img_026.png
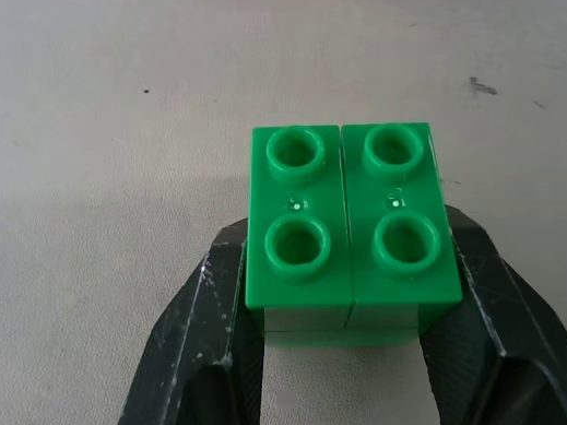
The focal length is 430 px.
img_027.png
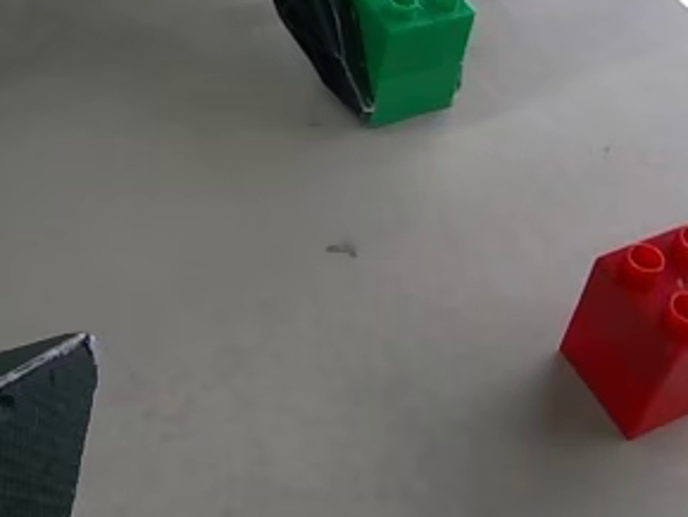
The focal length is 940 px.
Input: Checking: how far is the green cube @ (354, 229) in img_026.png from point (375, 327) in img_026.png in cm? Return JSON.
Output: {"result_cm": 1.8}
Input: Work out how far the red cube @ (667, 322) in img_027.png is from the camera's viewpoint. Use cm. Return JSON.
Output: {"result_cm": 20.2}
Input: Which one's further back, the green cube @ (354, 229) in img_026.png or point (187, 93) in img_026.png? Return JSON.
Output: {"result": "point (187, 93) in img_026.png"}
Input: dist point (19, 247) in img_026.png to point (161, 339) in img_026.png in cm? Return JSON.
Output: {"result_cm": 5.1}
